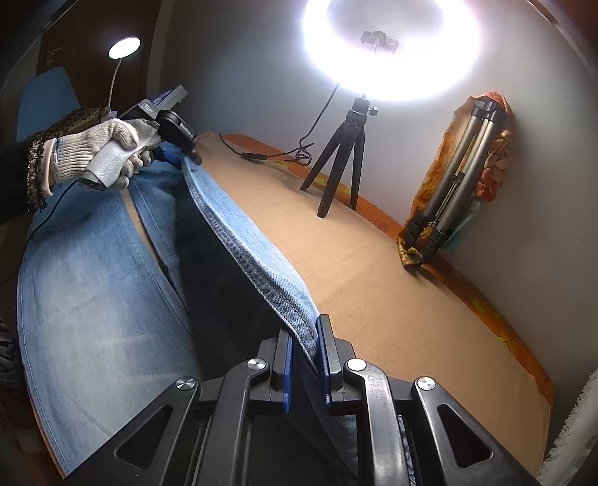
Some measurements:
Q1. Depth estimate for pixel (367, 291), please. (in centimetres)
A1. 27.9 cm, roughly.

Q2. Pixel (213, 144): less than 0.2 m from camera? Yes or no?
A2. No

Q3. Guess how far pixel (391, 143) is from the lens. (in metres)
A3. Depth: 0.413 m.

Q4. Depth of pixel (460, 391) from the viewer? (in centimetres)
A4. Looks like 17.9 cm.

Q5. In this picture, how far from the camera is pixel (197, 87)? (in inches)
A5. It's 28.5 in away.

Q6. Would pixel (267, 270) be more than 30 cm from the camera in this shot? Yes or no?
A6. No

